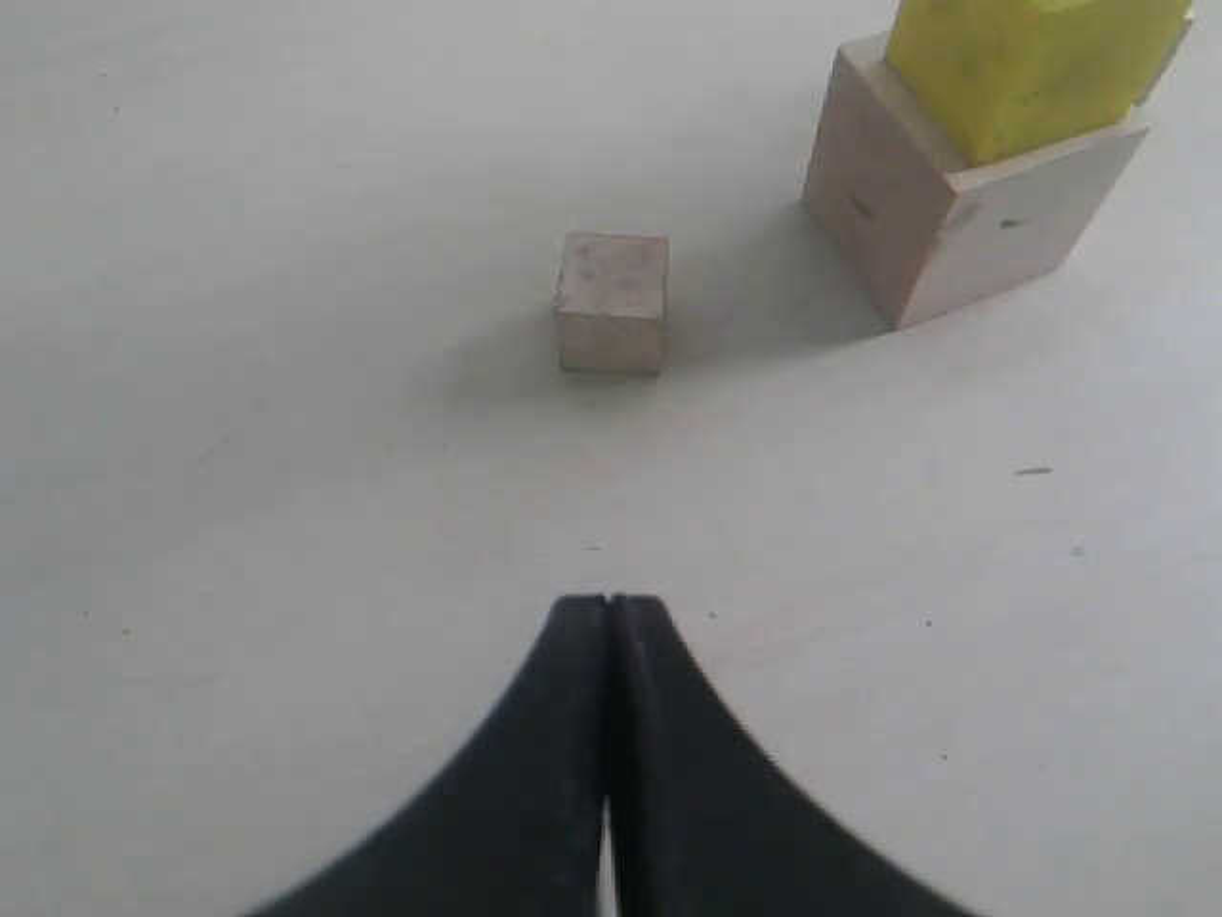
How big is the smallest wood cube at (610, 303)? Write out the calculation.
Real size ≈ 5.3 cm
Edge pixels: (608, 372), (612, 235)
Size in the image = √((612 - 608)² + (372 - 235)²) = 137 px
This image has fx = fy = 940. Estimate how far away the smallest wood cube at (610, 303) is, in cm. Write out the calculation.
Distance = focal length · real size / size in the image = 940 · 5.3 / 137 = 36.4 cm
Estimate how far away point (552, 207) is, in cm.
41.7
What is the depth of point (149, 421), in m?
0.365
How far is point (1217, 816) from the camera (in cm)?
28.9
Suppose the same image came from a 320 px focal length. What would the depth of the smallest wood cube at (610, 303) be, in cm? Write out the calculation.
Distance = focal length · real size / size in the image = 320 · 5.3 / 137 = 12.4 cm
